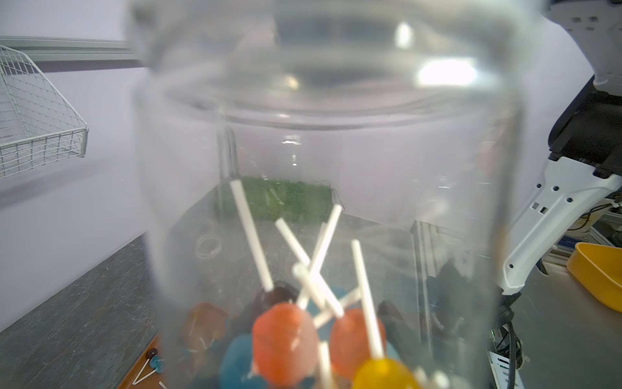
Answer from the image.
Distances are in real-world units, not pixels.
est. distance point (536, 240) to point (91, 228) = 80.1 cm
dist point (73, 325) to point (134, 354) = 13.4 cm
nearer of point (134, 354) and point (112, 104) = point (134, 354)
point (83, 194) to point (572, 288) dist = 114.2 cm
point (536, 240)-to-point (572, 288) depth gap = 25.0 cm
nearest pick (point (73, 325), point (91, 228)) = point (73, 325)
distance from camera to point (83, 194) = 45.5 cm
